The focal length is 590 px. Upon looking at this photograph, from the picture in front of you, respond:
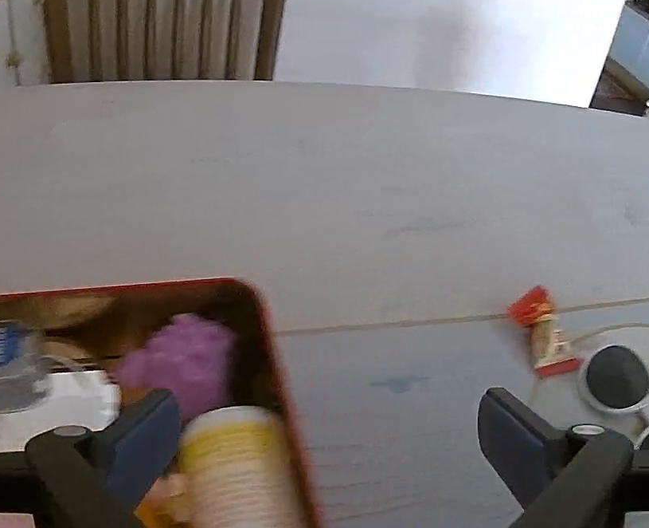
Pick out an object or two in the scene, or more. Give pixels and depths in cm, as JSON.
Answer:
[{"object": "bench", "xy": [336, 187], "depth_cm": 44.6}, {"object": "red tin", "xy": [252, 362], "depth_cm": 26.6}]

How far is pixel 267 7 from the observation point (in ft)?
3.321

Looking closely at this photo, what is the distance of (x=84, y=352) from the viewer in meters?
0.271

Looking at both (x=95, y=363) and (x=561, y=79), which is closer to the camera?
(x=95, y=363)

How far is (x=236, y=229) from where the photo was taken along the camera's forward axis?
39.9 centimetres

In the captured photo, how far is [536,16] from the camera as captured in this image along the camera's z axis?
1234 millimetres

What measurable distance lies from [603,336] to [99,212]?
35.3 centimetres

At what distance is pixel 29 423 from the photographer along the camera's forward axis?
9.34 inches

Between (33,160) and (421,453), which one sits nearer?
(421,453)

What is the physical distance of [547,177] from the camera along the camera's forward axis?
0.503 meters

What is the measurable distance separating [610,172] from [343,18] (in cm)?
79.7

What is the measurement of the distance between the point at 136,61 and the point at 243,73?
0.697ft

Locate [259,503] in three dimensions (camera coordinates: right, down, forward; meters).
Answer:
(-0.024, 0.088, 0.207)

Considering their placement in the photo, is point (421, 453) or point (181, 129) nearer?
point (421, 453)

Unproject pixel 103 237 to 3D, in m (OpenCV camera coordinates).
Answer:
(-0.146, -0.017, 0.376)

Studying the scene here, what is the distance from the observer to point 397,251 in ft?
1.322

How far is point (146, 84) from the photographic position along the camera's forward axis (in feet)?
1.742

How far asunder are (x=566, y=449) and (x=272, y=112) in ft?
1.499
